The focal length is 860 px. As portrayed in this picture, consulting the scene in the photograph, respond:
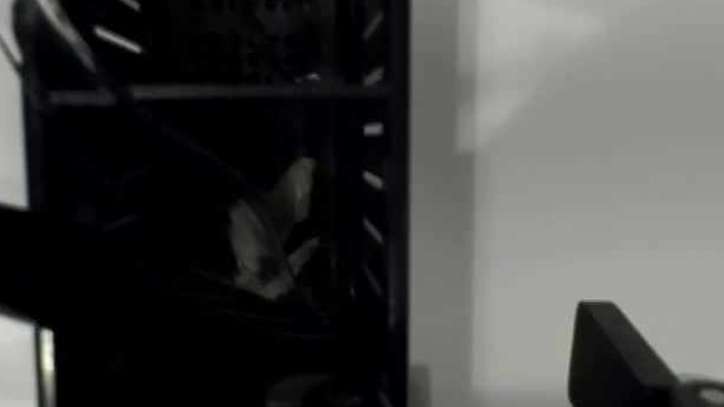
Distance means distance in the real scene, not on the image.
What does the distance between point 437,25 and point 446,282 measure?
74 mm

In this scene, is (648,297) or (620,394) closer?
(620,394)

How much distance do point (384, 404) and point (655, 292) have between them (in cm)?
15.6

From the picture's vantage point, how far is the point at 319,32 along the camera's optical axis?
0.777ft

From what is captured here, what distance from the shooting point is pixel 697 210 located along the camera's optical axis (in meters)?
0.256

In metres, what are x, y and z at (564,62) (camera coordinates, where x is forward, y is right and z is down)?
(0.251, 0.057, -0.040)

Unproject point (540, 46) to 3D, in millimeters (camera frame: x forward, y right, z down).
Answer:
(251, 50, -44)

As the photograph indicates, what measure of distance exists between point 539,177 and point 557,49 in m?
0.036

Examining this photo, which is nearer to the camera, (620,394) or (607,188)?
(620,394)

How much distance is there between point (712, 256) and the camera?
257 millimetres

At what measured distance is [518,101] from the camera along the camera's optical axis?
0.825 feet

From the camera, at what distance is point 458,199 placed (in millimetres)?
253

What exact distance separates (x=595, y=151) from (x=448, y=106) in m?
0.045

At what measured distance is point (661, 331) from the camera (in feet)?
0.847

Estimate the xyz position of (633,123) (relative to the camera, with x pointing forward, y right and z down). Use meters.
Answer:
(0.253, 0.078, -0.023)

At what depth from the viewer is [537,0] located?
0.820 ft

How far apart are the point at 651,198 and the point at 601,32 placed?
50mm

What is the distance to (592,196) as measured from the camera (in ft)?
0.834

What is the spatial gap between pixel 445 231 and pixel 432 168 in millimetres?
19

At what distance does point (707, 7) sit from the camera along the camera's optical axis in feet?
0.826
